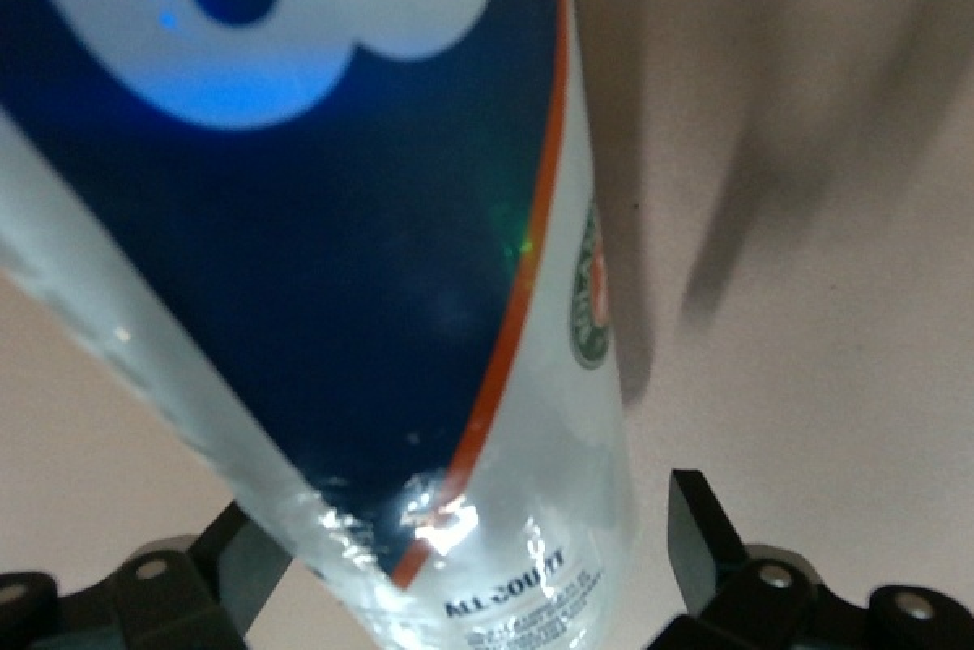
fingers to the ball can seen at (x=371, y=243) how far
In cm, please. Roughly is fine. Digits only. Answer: 11
